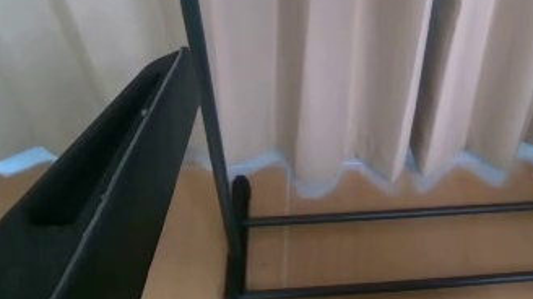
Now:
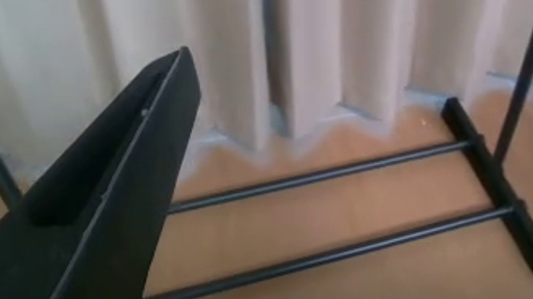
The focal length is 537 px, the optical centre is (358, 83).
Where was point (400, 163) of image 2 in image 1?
[510, 211]
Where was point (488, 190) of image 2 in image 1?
out of view
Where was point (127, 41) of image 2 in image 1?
[312, 86]
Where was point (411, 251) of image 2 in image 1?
[514, 291]
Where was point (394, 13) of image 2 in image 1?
[528, 88]
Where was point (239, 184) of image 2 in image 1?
[371, 206]
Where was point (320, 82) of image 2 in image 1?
[452, 132]
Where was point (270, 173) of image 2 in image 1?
[397, 201]
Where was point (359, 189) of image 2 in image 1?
[473, 228]
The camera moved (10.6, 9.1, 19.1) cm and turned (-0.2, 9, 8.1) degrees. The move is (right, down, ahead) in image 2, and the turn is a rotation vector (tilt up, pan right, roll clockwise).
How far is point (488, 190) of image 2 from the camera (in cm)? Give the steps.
Match in image 1: out of view, so can't triangulate
Depth ≈ 101.0 cm
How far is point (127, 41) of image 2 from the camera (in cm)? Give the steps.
Match in image 1: (312, 86)
Lens distortion: small
With the camera's turn undone = (312, 86) rotated by (0.2, -9, -8.1) degrees = (226, 97)
Disparity in x = 226 − 127 = 99 px
Pixels from centre = 226 − 358 = -132 px
Depth = (focal length × move right − pixels from centre × move ahead) / disparity = (537 × 10.6 − (-132) × 19.1) / 99 = (5692.2 − (-2521.2)) / 99 = 8213.4 / 99 = 83.0 cm
